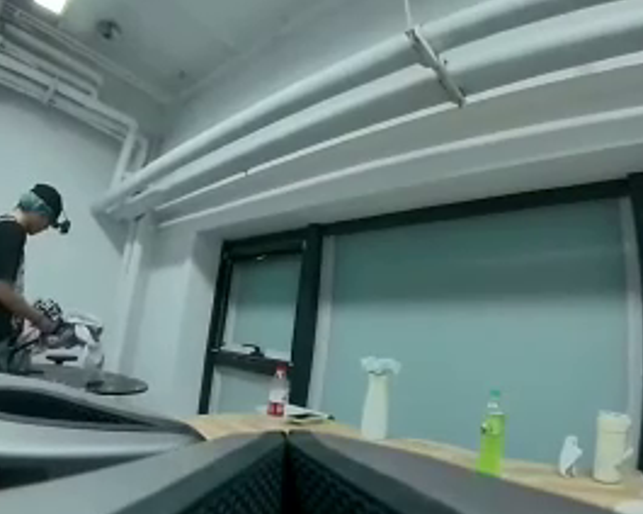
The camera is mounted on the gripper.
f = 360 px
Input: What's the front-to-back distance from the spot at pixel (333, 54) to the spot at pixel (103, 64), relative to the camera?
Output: approximately 2.3 ft
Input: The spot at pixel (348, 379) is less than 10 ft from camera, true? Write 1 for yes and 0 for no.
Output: 1
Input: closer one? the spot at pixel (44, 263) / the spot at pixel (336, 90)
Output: the spot at pixel (336, 90)
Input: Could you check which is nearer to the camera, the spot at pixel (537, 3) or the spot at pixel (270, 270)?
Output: the spot at pixel (537, 3)
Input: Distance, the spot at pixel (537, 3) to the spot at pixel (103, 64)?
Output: approximately 10.8 ft
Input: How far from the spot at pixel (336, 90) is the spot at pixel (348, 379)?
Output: approximately 4.8 ft
